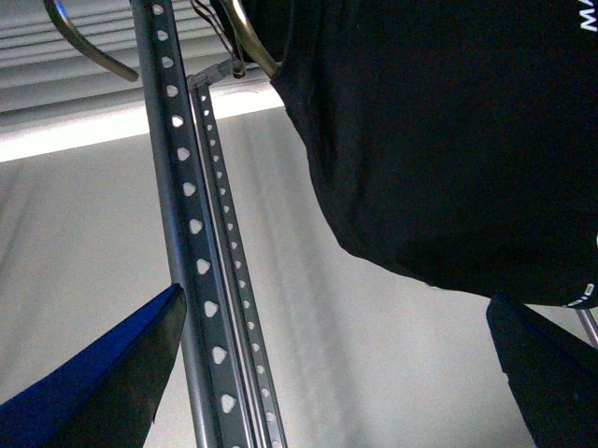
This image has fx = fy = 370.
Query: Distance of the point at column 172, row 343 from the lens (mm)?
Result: 89 millimeters
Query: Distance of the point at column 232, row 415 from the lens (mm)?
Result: 412 millimeters
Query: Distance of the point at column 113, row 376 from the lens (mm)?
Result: 67 millimeters
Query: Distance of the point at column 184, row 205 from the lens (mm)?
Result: 466 millimeters
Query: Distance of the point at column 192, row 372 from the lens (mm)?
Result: 409 millimeters
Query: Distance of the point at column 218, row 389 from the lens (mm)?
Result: 418 millimeters
